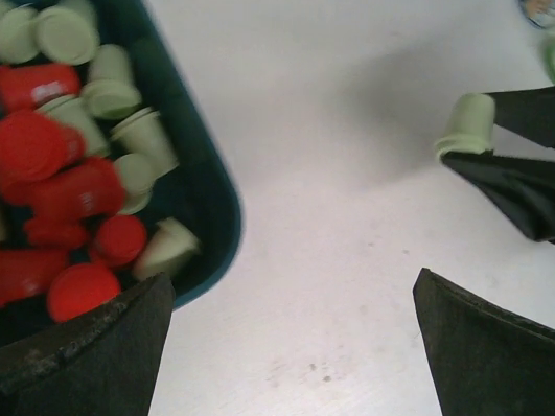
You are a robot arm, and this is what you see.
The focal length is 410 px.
How far would I have to move to get from point (93, 319) to point (257, 49) in a straight line? (in cm) Reply in plain English. The distance is about 30.2 cm.
How far would I have to move to get from point (402, 393) to point (267, 144) in a straight line? (in cm) Reply in plain English. The distance is about 23.4 cm.
How far would I have to move to get from point (386, 70) to point (414, 9) in a straight line? (in cm) Reply in plain English. The distance is about 8.7 cm.
which of point (386, 70) and point (267, 144) does the camera see from farther away
Reply in plain English. Point (386, 70), by depth.
Given point (269, 333) and point (257, 49), return the one closer to the camera. Reply in plain English. I'd say point (269, 333).
Do you think point (414, 9) or point (93, 319) is closer to the camera? Reply in plain English. Point (93, 319) is nearer the lens.
what depth is point (402, 393) at
(in cm) Reply in plain English. Depth: 33.4 cm.
